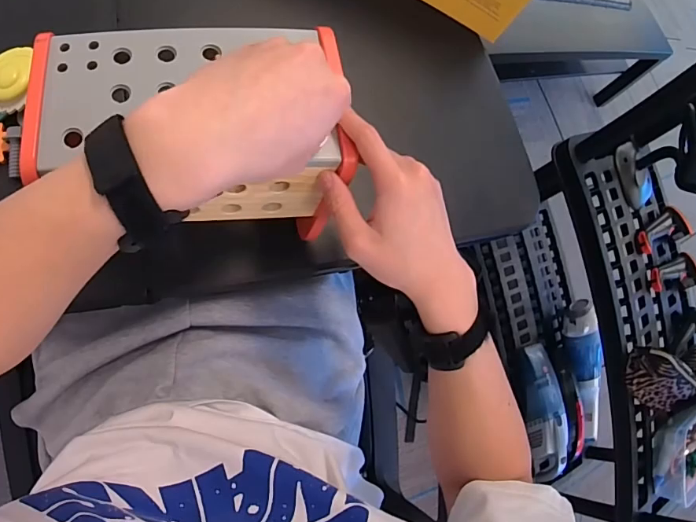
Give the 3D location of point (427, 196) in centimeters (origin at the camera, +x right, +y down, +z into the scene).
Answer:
(5.9, -4.5, 34.6)

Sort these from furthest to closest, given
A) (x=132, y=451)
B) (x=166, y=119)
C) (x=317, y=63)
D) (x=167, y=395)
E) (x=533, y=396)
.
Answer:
(x=533, y=396) → (x=167, y=395) → (x=132, y=451) → (x=317, y=63) → (x=166, y=119)

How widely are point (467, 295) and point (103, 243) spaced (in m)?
0.267

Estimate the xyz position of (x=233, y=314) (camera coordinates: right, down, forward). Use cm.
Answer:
(-11.7, 5.7, 49.1)

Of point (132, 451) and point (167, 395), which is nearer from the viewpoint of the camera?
point (132, 451)

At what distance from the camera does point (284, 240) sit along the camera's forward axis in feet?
1.613

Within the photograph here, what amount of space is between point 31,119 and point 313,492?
12.88 inches

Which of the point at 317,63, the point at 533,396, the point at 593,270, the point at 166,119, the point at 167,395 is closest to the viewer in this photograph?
the point at 166,119

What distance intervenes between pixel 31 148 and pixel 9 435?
460 mm

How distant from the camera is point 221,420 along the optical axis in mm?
394

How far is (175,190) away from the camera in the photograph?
0.695ft

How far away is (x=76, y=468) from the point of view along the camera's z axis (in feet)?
1.093

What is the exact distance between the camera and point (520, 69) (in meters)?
1.268

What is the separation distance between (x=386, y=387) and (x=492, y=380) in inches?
12.29

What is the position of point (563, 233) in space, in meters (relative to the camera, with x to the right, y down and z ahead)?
(0.671, -0.066, 1.374)

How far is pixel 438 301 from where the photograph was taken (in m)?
0.351

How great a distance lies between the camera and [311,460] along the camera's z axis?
435mm

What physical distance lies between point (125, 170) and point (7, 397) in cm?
51.2

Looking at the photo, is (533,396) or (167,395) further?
(533,396)

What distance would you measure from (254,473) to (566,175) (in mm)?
860

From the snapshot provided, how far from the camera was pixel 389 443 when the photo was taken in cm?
68.2

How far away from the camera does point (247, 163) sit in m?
0.229
